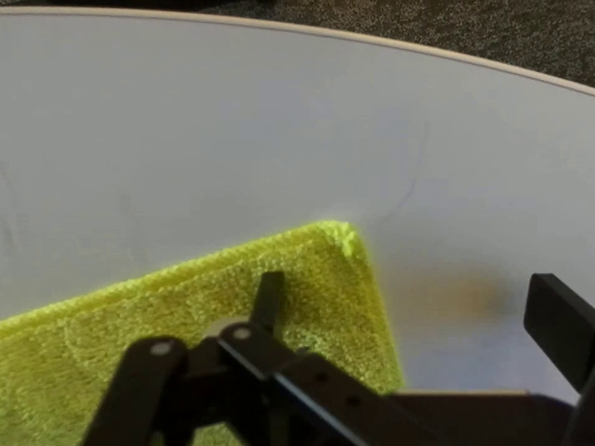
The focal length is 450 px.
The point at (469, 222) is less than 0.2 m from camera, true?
yes
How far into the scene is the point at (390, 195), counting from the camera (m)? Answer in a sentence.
The point at (390, 195) sits 0.16 m from the camera.
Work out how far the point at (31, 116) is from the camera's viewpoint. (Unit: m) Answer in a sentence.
Measured from the camera, the point at (31, 116) is 0.16 m away.
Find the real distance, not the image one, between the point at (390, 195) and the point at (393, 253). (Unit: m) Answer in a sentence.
Measured point to point, the point at (390, 195) and the point at (393, 253) are 0.02 m apart.
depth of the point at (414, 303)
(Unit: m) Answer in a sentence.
As far as I can tell, the point at (414, 303) is 0.16 m from the camera.
